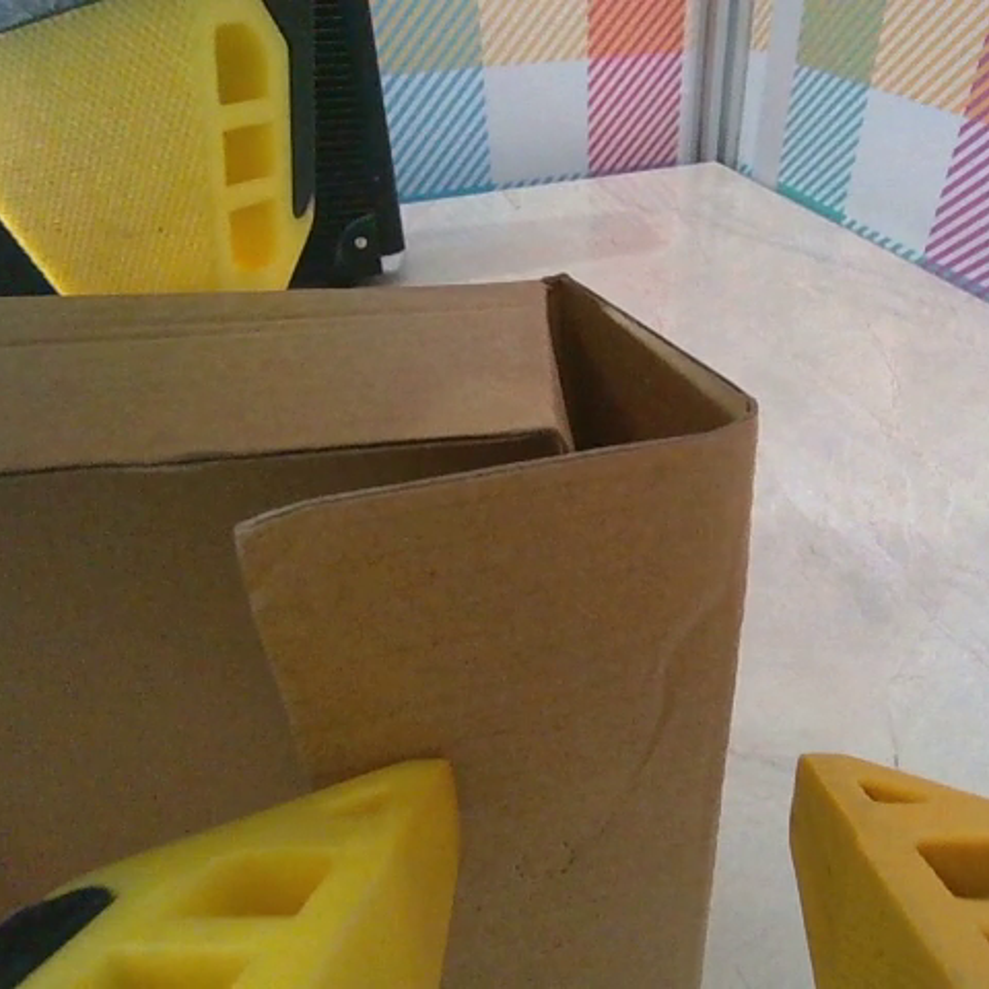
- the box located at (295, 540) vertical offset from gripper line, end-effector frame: 0.039 m up
